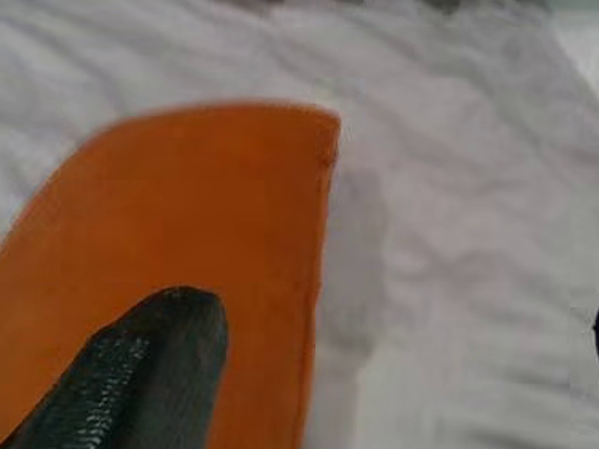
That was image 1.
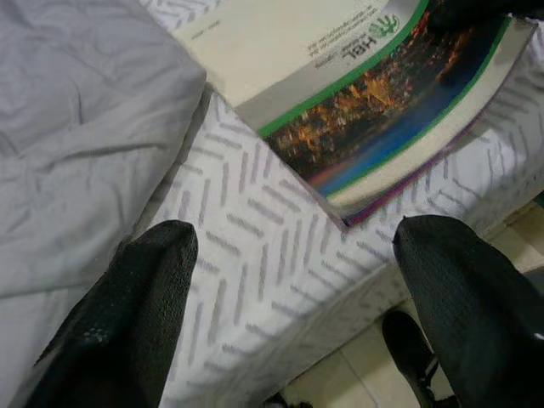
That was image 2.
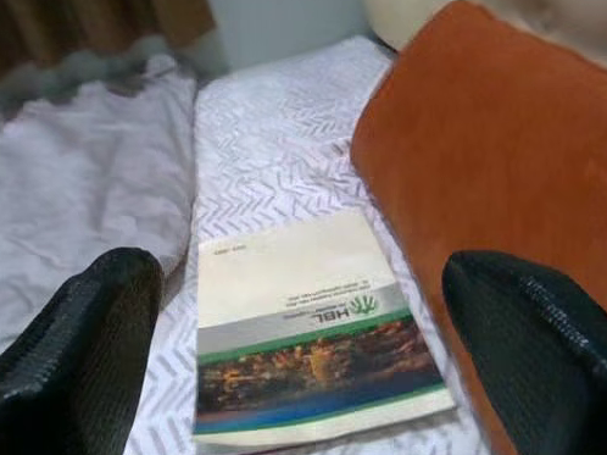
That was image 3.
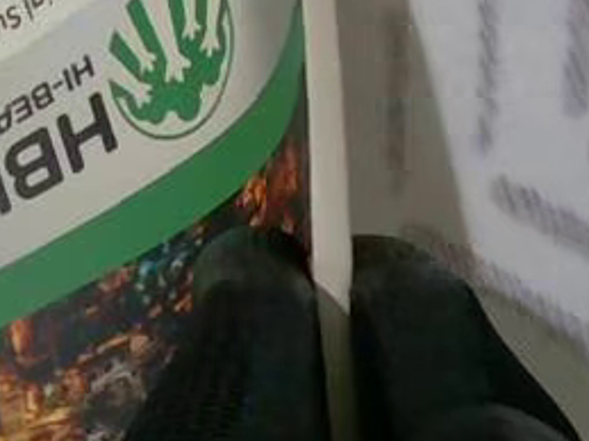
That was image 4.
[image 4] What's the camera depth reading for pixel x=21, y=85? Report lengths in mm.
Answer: The camera depth at pixel x=21, y=85 is 124 millimeters.
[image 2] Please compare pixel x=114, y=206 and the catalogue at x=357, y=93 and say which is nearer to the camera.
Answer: Of pixel x=114, y=206 and the catalogue at x=357, y=93, the lower depth value goes to pixel x=114, y=206.
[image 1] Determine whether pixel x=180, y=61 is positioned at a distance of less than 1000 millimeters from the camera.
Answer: yes
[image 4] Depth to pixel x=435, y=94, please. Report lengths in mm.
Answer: As far as I can tell, pixel x=435, y=94 is 119 millimeters from the camera.
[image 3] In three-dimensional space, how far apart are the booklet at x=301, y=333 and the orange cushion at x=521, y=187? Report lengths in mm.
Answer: Measured in 3D, the distance from the booklet at x=301, y=333 to the orange cushion at x=521, y=187 is 228 millimeters.
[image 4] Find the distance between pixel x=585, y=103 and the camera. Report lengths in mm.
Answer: In camera coordinates, pixel x=585, y=103 has a depth of 115 millimeters.
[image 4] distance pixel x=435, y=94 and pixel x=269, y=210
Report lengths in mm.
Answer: Between pixel x=435, y=94 and pixel x=269, y=210, the distance is 26 millimeters.
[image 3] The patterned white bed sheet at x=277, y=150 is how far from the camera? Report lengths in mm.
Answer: In camera coordinates, the patterned white bed sheet at x=277, y=150 has a depth of 769 millimeters.
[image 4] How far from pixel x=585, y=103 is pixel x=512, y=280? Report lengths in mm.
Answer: Between pixel x=512, y=280 and pixel x=585, y=103, the distance is 24 millimeters.
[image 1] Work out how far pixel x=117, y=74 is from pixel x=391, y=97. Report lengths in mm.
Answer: The actual distance between pixel x=117, y=74 and pixel x=391, y=97 is close to 321 millimeters.
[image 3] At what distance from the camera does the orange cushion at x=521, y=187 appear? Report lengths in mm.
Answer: The image puts the orange cushion at x=521, y=187 at a depth of 337 millimeters.
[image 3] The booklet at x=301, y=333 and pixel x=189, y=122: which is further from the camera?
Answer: As for the booklet at x=301, y=333 and pixel x=189, y=122, the farther away is pixel x=189, y=122.
